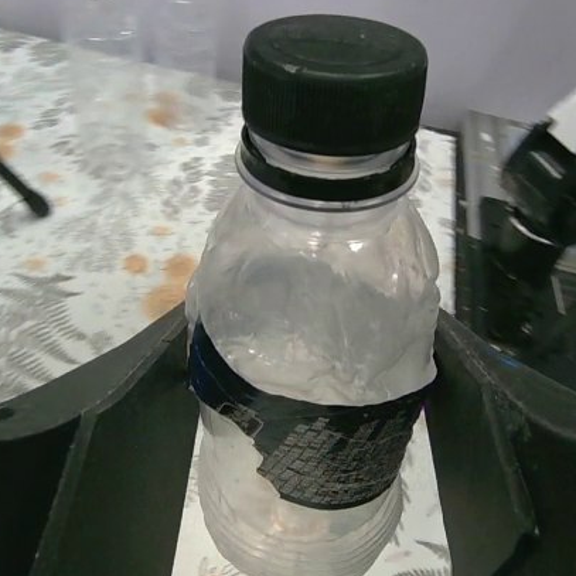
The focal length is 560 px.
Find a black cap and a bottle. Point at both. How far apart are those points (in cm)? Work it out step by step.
Black cap: at (331, 82), depth ≈ 7.7 cm
Bottle: at (312, 302), depth ≈ 9.6 cm
Gap across the image ≈ 3.2 cm
Depth gap = 9.6 - 7.7 = 1.9 cm
Distance = sqrt(gap across the image^2 + depth gap^2) = sqrt(3.2^2 + 1.9^2) = 3.7 cm
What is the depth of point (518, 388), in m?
0.088
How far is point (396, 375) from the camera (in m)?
0.103
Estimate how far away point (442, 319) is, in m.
0.128
